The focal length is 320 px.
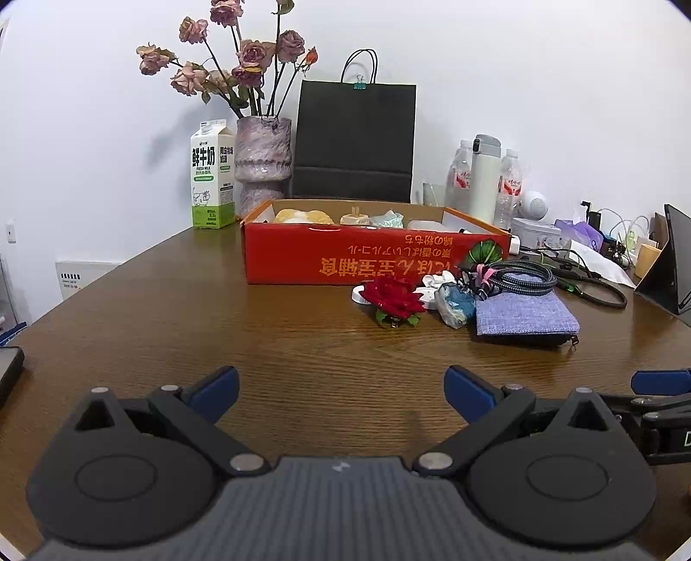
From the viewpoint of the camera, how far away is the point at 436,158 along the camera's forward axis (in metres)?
0.745

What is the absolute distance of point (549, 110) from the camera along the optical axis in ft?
2.151

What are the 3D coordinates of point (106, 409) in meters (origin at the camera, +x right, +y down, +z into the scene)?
(-0.065, 0.033, 0.067)

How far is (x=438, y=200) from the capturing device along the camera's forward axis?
2.314 feet

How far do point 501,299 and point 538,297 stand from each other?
1.78 inches

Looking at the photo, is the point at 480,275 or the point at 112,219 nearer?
the point at 480,275

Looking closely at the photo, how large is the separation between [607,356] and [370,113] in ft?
2.034

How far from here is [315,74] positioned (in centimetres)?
66.9

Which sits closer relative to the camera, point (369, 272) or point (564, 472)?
point (564, 472)

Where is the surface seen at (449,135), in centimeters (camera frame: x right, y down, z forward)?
(26.9, -39.0, 71.9)

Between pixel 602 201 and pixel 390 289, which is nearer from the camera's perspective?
pixel 390 289

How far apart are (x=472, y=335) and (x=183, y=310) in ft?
0.934

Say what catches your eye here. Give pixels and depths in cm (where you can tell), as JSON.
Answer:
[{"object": "screen stand", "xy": [667, 263]}, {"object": "coiled braided cable", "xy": [521, 271]}, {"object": "purple fabric pouch", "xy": [525, 312], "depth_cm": 26.4}, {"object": "red cardboard box", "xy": [372, 258], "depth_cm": 36.7}, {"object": "crumpled wrapper", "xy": [454, 304], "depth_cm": 29.6}, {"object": "milk carton", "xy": [212, 174], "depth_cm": 60.1}]

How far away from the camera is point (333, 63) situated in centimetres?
65.7

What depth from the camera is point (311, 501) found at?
4.8 centimetres

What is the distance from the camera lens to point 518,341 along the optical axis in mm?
275

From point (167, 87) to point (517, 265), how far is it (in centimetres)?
95.0

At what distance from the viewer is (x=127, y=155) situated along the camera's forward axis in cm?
75.5
